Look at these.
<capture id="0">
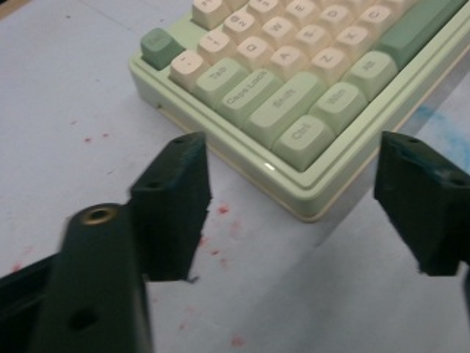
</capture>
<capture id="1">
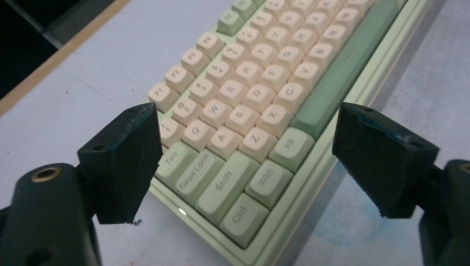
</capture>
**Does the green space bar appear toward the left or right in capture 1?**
Right

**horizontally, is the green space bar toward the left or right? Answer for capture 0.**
Right

